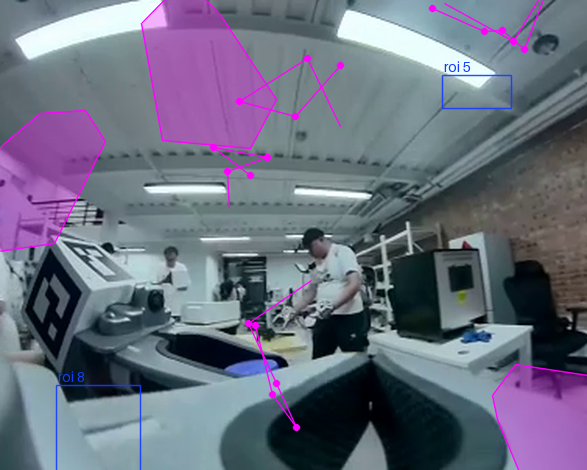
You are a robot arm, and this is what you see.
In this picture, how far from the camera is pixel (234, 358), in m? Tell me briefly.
Pixel (234, 358) sits 0.20 meters from the camera.
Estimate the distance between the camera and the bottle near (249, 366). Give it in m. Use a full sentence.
Measured from the camera, the bottle near (249, 366) is 0.16 meters away.
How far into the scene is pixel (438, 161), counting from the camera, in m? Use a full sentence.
Relative to the camera, pixel (438, 161) sits at a depth of 3.09 meters.
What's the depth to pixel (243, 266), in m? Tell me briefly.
Looking through the camera, pixel (243, 266) is about 4.78 meters away.
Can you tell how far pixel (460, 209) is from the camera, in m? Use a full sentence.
In this image, the depth of pixel (460, 209) is roughly 2.96 meters.
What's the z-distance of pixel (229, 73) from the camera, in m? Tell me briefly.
The range from the camera to pixel (229, 73) is 1.98 meters.
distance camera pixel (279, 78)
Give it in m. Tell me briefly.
The camera is separated from pixel (279, 78) by 2.02 meters.
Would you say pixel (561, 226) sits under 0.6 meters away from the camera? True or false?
False.
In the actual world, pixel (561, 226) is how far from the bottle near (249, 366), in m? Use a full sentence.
The real-world distance between pixel (561, 226) and the bottle near (249, 366) is approximately 2.91 meters.
